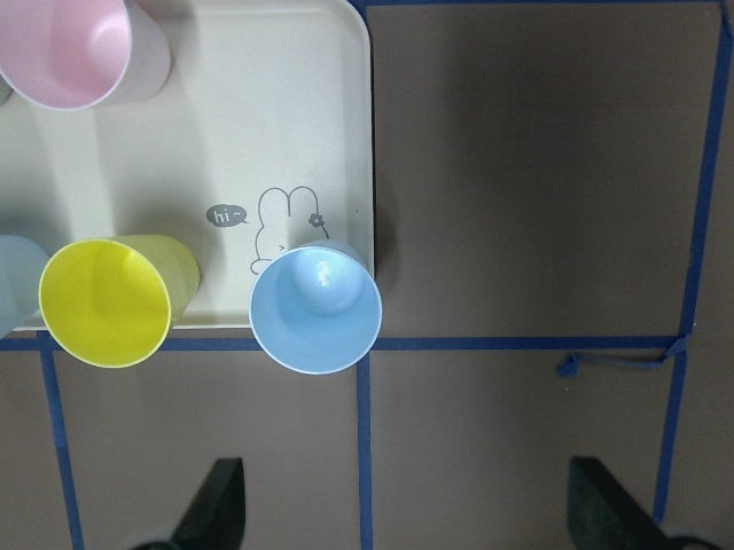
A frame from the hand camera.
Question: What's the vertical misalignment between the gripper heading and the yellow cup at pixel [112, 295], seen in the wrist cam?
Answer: Looks like 2.3 cm up.

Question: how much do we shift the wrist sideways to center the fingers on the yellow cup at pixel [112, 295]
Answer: Probably 18.5 cm left.

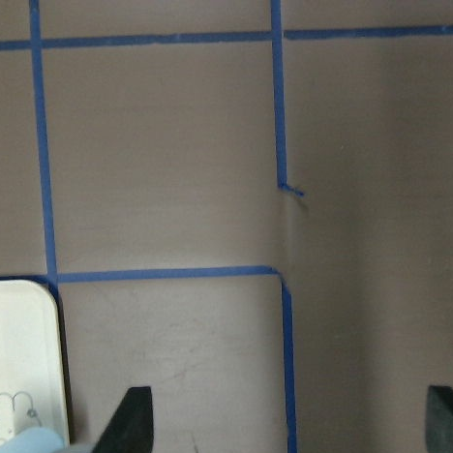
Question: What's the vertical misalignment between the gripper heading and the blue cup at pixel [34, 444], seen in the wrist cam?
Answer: Looks like 17.9 cm down.

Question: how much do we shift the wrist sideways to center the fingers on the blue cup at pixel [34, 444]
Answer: Probably 23.5 cm left.

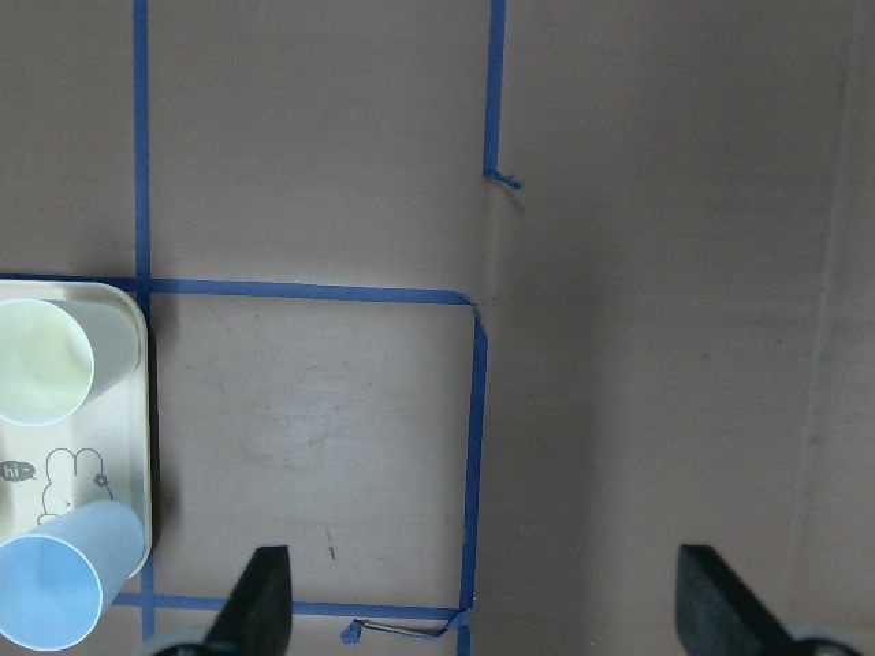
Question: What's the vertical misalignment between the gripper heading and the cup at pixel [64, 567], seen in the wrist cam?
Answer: Looks like 14.5 cm down.

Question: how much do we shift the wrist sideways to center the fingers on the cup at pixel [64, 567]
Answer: Probably 28.4 cm left.

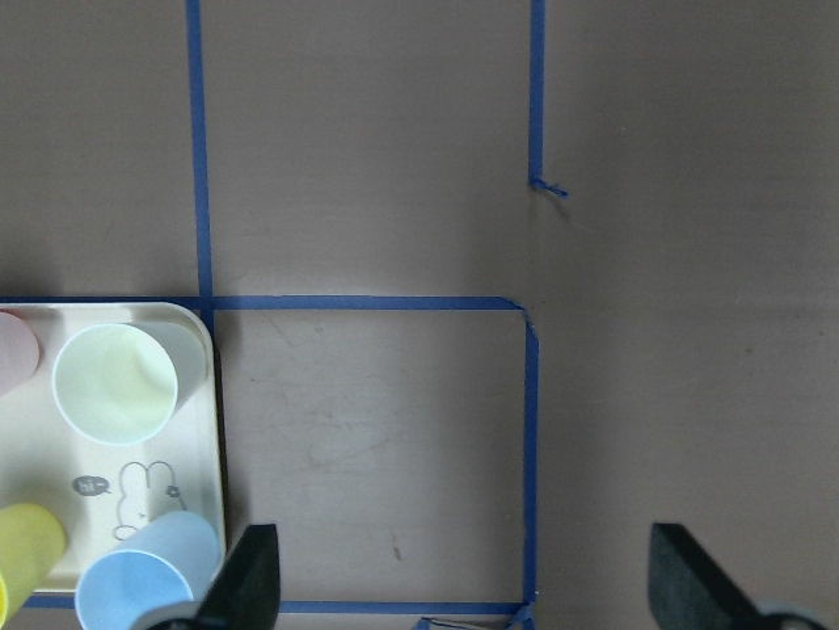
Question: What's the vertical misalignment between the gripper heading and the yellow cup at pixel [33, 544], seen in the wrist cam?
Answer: Looks like 13.4 cm down.

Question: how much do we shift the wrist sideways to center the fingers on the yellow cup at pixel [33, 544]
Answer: Probably 29.2 cm left.

